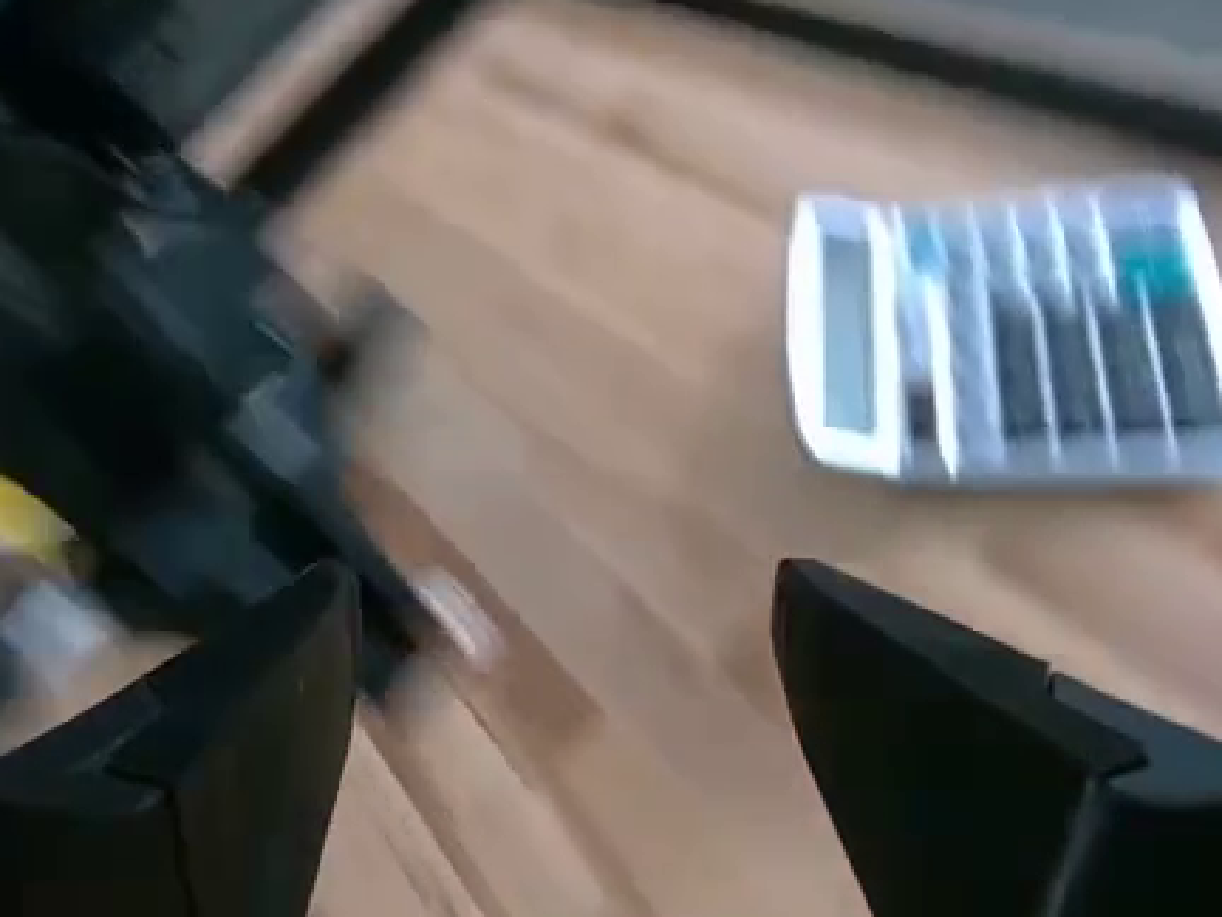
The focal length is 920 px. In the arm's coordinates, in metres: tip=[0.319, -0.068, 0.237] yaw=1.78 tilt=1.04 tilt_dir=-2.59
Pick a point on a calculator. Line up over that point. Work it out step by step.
Calculator: pixel (1014, 335)
Where the gripper would land: (923, 883)
Offset right in the image ~ 0.078 m
Offset up in the image ~ 0.177 m
Image right, in the arm's axes = (cos(yaw), sin(yaw)) = (cos(1.78), sin(1.78)) = (-0.208, 0.978)
Image up, in the arm's axes = (-sin(yaw), cos(yaw)) = (-0.978, -0.208)
Move = offset right * image right + offset up * image up = 0.078 * (-0.208, 0.978) + 0.177 * (-0.978, -0.208) = (-0.189, 0.039) m
Goal = tip + move = (0.319, -0.068) + (-0.189, 0.039) = (0.130, -0.029) m
Length of the move = sqrt((-0.189)**2 + 0.039**2) = 0.193 m
Lined up to begin with (within 0.02 m)? 0.193 >= 0.02, so no
